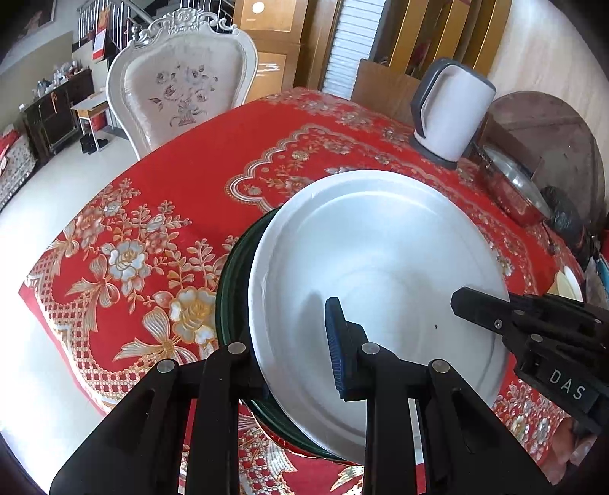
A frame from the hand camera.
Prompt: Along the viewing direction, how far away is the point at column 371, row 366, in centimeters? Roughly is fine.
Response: 7 cm

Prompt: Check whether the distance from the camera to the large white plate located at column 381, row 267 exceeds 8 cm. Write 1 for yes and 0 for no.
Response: 1

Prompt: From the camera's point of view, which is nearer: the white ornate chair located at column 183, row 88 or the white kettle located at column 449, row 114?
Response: the white kettle

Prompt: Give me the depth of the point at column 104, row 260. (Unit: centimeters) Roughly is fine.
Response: 18 cm

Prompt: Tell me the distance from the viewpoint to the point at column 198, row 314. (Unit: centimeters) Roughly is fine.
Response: 18 cm

